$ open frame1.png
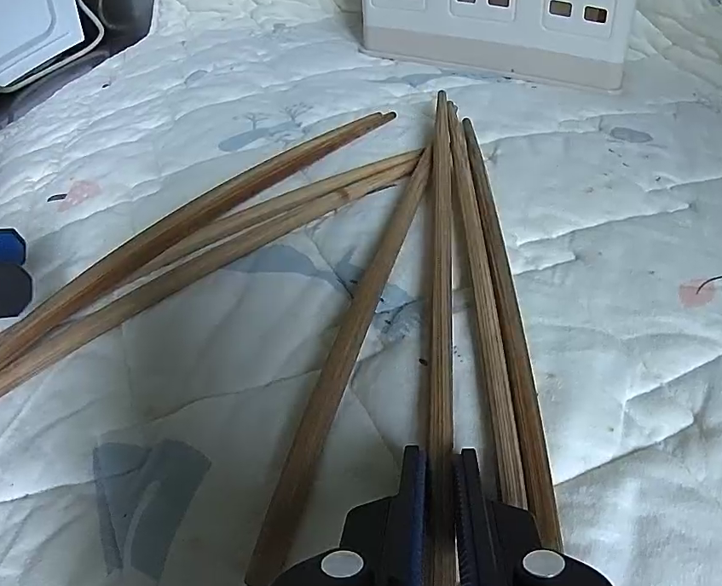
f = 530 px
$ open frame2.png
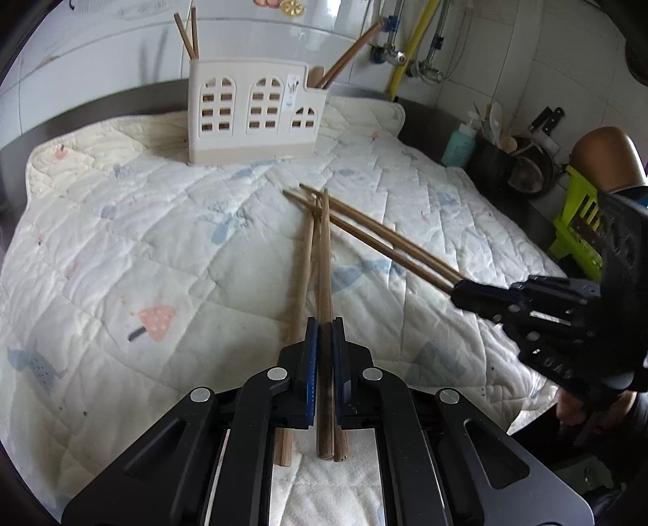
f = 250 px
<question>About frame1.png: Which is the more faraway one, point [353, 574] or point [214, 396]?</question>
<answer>Point [214, 396].</answer>
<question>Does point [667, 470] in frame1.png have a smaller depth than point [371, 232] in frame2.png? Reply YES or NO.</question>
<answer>YES.</answer>
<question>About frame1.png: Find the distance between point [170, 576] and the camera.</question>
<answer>~10.9 cm.</answer>
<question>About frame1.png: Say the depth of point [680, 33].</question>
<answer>~32.0 cm.</answer>
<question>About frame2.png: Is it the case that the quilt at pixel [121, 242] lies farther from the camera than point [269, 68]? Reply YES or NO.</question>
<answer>NO.</answer>
